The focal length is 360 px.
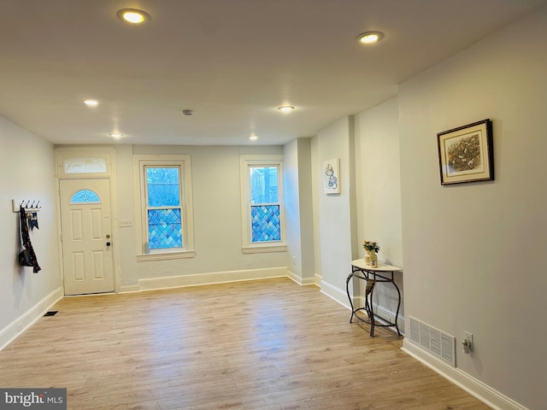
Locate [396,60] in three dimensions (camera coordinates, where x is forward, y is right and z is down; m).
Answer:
(2.66, 0.91, -1.07)

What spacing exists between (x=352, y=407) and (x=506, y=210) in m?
1.66

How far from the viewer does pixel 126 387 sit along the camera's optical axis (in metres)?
2.84

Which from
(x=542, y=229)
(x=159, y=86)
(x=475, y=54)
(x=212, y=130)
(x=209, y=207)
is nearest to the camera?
(x=542, y=229)

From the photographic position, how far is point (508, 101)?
2.22 m

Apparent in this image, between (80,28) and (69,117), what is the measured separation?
2324 millimetres

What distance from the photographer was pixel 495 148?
2.31m

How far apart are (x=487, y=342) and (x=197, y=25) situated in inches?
108

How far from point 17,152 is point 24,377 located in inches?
103

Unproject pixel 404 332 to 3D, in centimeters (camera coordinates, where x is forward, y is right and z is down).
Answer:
(347, 127, 123)

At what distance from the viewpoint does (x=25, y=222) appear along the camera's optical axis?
14.3 ft

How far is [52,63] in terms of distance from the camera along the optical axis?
98.7 inches

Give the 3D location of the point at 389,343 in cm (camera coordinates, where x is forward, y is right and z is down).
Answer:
(354, 114, 137)

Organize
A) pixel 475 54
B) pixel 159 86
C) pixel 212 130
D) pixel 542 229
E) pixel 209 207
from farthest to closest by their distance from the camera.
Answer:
pixel 209 207, pixel 212 130, pixel 159 86, pixel 475 54, pixel 542 229

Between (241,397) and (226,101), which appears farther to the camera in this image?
(226,101)

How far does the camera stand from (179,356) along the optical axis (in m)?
3.38

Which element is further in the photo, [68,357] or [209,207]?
[209,207]

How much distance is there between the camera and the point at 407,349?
3307 mm

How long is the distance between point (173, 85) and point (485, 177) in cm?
250

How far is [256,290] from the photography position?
575 cm

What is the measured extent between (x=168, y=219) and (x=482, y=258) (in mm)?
5042

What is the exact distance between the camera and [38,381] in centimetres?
298

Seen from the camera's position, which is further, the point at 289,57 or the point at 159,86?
the point at 159,86
